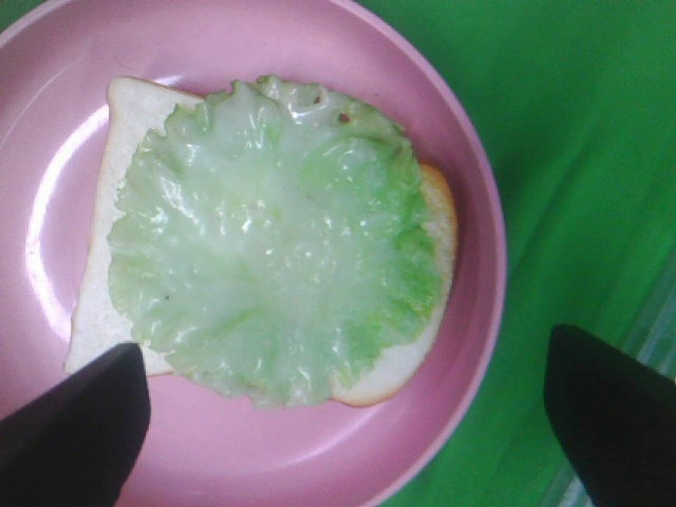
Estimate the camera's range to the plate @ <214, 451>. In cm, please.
21.4
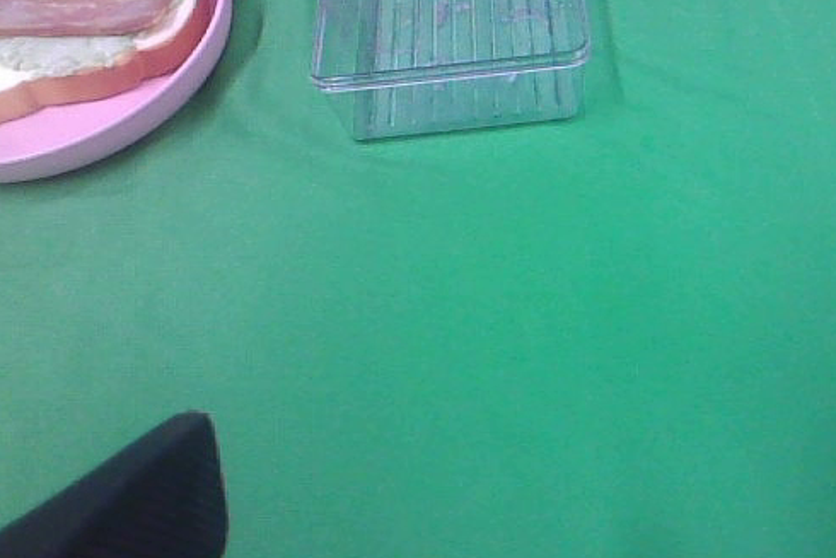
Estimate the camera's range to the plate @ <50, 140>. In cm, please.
44.6
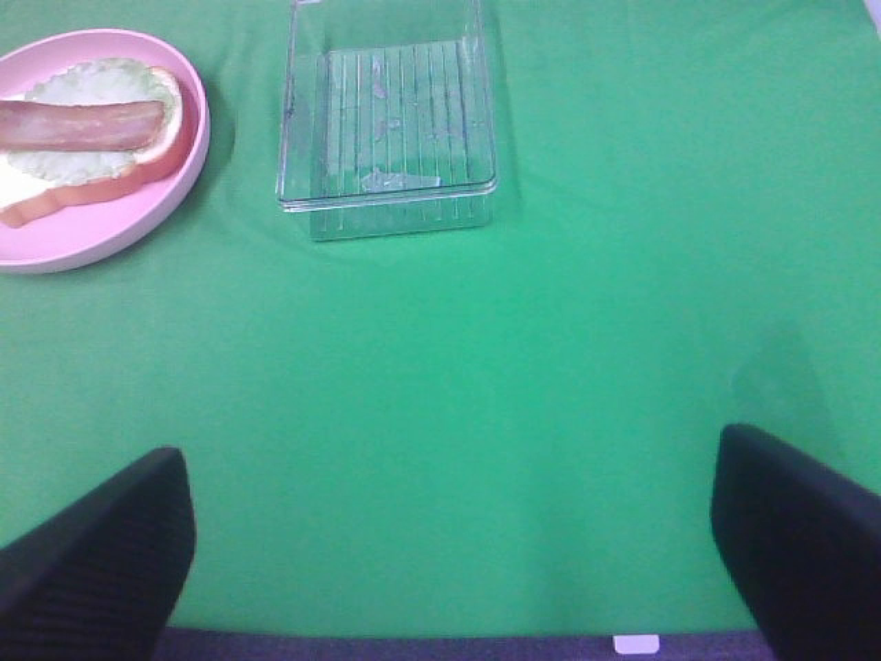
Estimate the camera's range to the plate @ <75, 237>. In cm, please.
45.7
